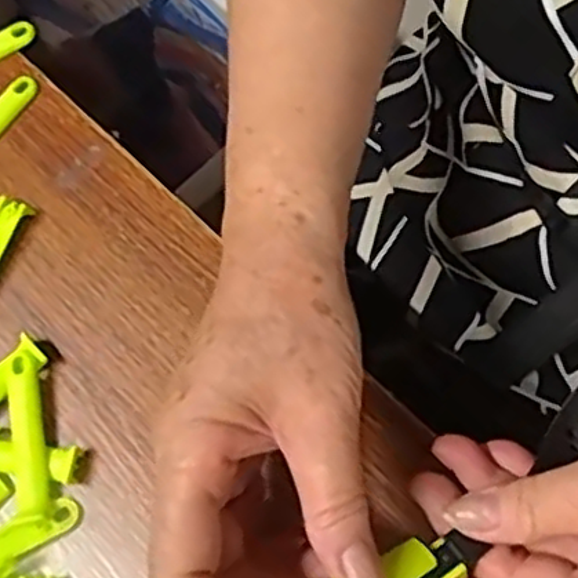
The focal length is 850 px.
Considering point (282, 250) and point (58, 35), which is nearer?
point (282, 250)

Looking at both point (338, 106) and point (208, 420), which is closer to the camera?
point (208, 420)

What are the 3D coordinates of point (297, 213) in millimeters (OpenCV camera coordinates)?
(3, -28, 306)

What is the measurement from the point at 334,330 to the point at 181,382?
5.5 cm

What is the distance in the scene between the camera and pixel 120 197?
16.36 inches

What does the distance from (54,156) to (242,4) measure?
0.14m

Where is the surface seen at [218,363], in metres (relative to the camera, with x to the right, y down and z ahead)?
(-0.023, 0.025, 0.285)

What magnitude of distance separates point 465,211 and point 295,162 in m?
0.16

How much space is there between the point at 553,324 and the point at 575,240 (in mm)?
42

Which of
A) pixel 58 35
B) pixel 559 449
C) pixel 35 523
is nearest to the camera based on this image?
pixel 559 449

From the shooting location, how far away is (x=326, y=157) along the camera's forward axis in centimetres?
31.7

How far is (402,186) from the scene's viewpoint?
49.9 centimetres

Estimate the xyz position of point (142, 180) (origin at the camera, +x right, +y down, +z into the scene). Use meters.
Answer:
(-0.071, -0.053, 0.416)

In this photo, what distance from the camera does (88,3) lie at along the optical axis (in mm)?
1199

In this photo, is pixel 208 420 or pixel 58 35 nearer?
pixel 208 420

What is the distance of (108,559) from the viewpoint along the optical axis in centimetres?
37.0

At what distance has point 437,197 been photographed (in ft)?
1.53

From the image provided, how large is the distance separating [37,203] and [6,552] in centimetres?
16.3

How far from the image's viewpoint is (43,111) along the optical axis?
43.6 centimetres

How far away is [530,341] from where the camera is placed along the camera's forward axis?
411 millimetres

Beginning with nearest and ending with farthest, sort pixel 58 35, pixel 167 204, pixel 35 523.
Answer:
pixel 35 523 < pixel 167 204 < pixel 58 35

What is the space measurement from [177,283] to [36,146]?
0.11 metres

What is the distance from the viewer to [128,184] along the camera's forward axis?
417 mm
